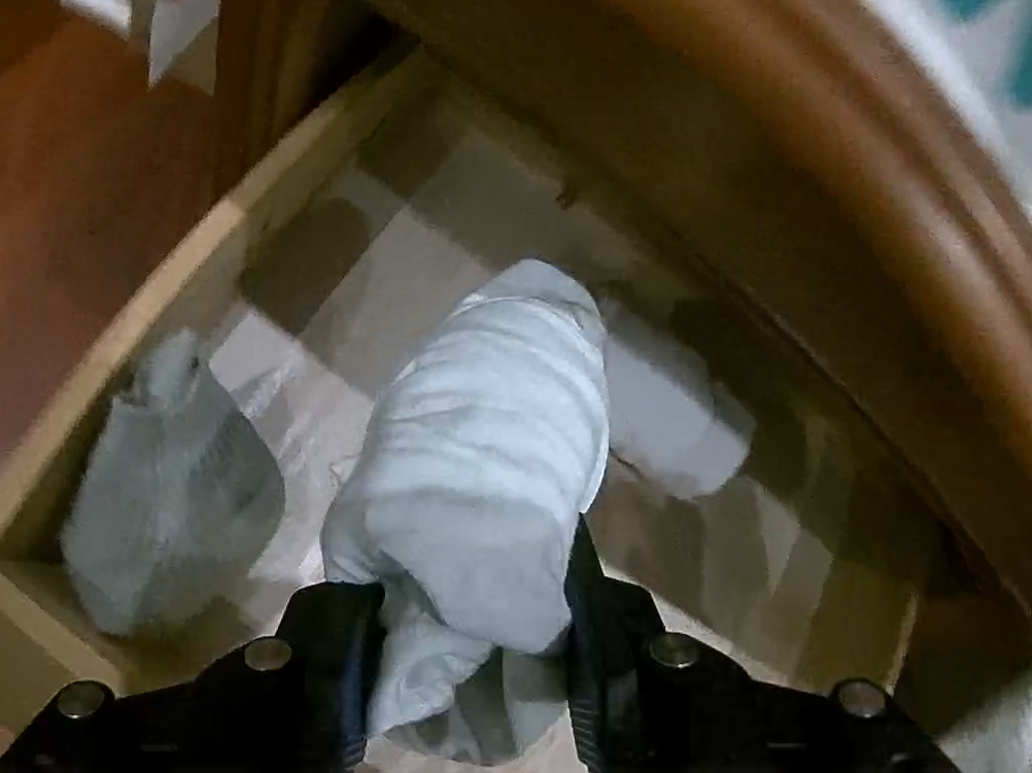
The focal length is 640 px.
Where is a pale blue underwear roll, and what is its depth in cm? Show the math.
Position in the image: (487, 433)
Edges: (345, 482), (576, 524)
Apparent size = √((576 - 345)² + (524 - 482)²) = 235 px
Actual size ≈ 3.9 cm
Depth = focal length · actual size / apparent size = 640 · 3.9 / 235 = 10.6 cm
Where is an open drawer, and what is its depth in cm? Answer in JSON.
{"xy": [146, 331], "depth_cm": 16.9}
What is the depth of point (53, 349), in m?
0.436
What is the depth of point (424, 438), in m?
0.106
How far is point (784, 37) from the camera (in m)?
0.077
